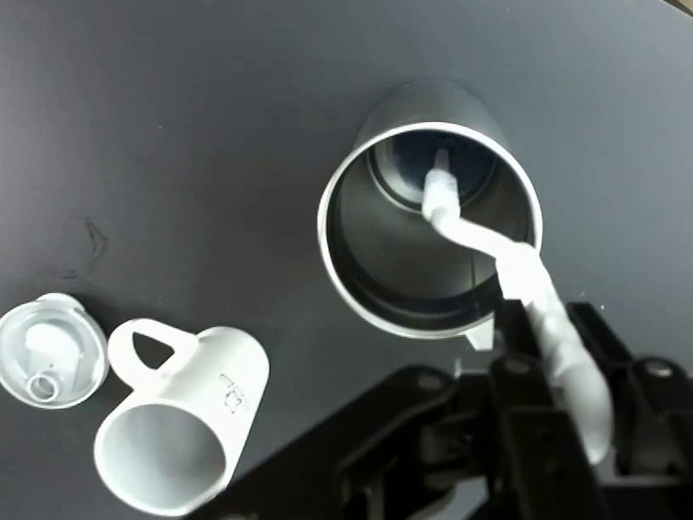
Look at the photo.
Question: If motion from the translucent lid at (48, 343)'s position to the white mug at (173, 434)'s position continued one more equal step, would it end up to the right or left of the white mug at (173, 434)?
Answer: right

Question: Suppose this photo were printed on window glass so it reads correctly from indoors. Seen from outdoors, is the translucent lid at (48, 343) to the left or right of the white mug at (173, 434)?
Answer: right

